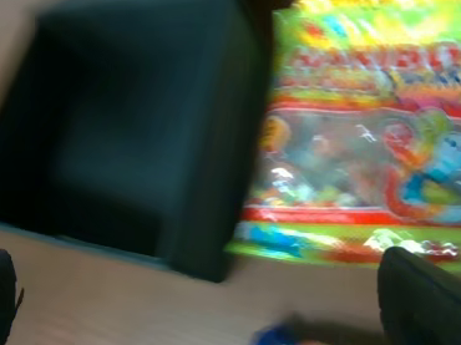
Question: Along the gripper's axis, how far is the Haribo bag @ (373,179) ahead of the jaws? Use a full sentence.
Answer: The forward offset of the Haribo bag @ (373,179) from the gripper's fingertips along the approach axis is 12.4 centimetres.

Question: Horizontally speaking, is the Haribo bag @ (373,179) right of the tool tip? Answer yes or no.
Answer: yes

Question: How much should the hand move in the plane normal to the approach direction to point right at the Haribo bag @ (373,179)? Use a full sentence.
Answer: To center the Haribo bag @ (373,179) on the tool axis, the gripper moves 10.2 centimetres to the right and 4.6 centimetres down.

